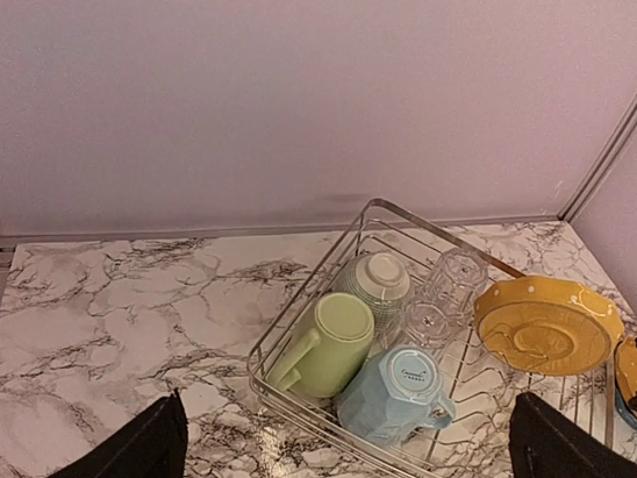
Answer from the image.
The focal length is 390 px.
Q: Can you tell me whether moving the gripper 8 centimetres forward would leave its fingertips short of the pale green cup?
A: Yes.
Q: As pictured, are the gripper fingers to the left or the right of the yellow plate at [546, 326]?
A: Left.
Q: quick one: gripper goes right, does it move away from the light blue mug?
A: No.
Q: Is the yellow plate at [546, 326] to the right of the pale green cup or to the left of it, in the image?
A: Right.
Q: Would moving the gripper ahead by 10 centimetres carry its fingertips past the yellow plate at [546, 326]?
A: No.
